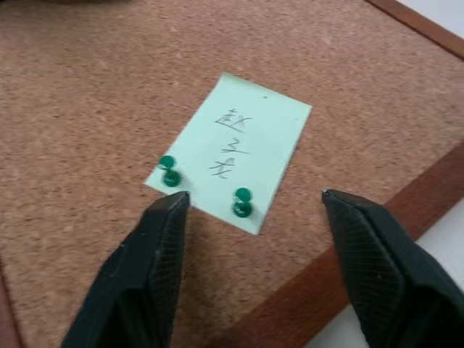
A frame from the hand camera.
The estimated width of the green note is 5.1 centimetres.
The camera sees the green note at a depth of 13.1 centimetres.
